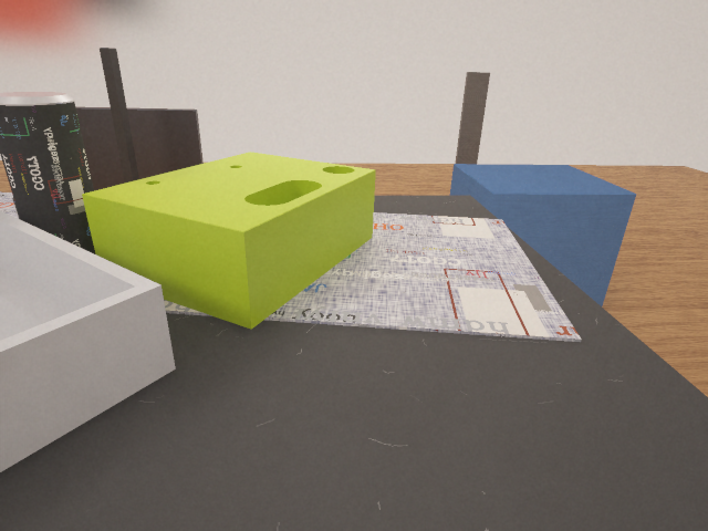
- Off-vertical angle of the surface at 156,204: 90 deg
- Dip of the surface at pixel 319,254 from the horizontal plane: 90 deg
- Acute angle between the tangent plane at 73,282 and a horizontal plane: 90 deg
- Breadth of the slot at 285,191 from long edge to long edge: 3.5 cm
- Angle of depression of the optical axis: 25 deg
